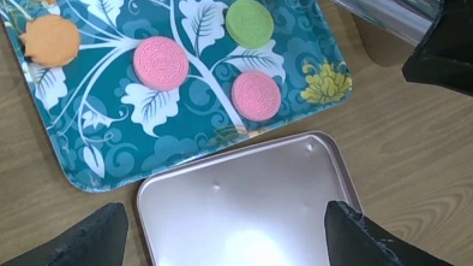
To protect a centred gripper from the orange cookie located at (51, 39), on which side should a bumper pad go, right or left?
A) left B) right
A
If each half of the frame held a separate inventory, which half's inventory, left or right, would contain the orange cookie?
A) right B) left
B
